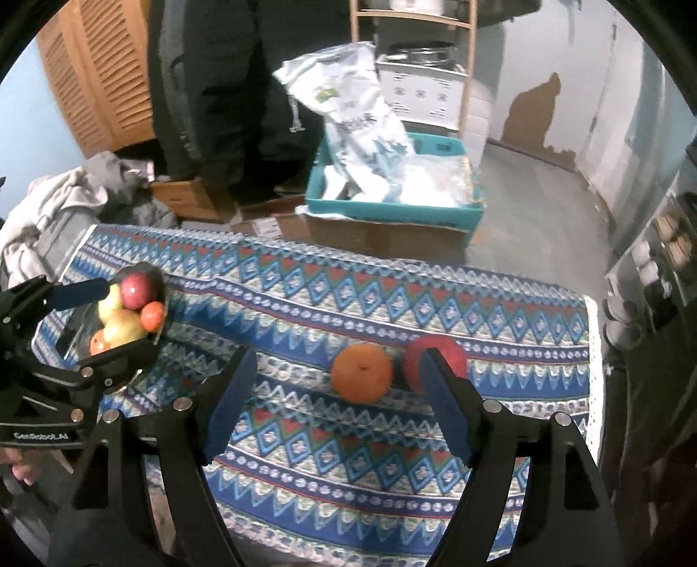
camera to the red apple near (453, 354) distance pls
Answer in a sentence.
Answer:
The z-distance from the camera to the red apple near (453, 354) is 9.7 inches.
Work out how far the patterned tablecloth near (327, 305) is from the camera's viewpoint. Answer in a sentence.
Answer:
From where the picture was taken, the patterned tablecloth near (327, 305) is about 13.9 inches away.
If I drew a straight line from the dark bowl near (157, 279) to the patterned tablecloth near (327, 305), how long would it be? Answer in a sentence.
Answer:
The dark bowl near (157, 279) and the patterned tablecloth near (327, 305) are 11.1 inches apart.
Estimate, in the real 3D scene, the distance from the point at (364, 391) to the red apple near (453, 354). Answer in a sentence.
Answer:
distance from the point at (364, 391) to the red apple near (453, 354) is roughly 3.8 inches
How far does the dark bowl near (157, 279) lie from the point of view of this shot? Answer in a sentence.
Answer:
The camera is separated from the dark bowl near (157, 279) by 14.5 inches.
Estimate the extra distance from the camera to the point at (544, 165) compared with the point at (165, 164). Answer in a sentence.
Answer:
Behind the point at (165, 164), at a greater camera distance, sits the point at (544, 165), by 8.9 inches.
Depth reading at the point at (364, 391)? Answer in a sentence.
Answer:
In camera coordinates, the point at (364, 391) has a depth of 10.0 inches.
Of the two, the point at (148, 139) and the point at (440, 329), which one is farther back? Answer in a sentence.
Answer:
Comparing the point at (148, 139) with the point at (440, 329), the object at greater depth is the point at (148, 139).
